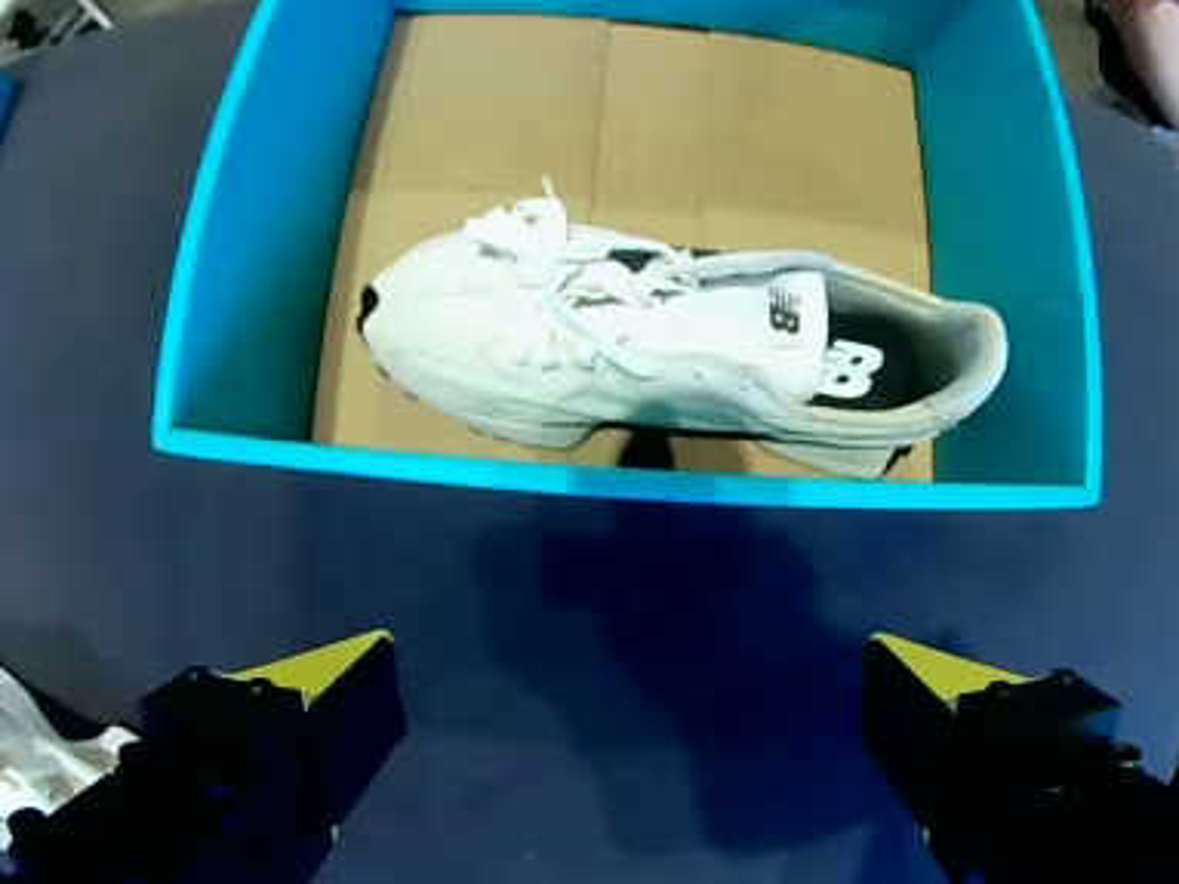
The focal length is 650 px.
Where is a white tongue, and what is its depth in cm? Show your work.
Location: (771, 328)
Endpoints: (629, 337), (826, 337)
Apparent size = 826 - 629 = 197 px
Actual size ≈ 7.5 cm
Distance = focal length · actual size / apparent size = 650 · 7.5 / 197 = 24.7 cm
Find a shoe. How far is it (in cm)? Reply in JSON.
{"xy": [540, 328], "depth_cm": 26.0}
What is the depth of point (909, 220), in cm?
36.9
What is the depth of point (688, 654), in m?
0.34
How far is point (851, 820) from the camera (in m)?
0.33
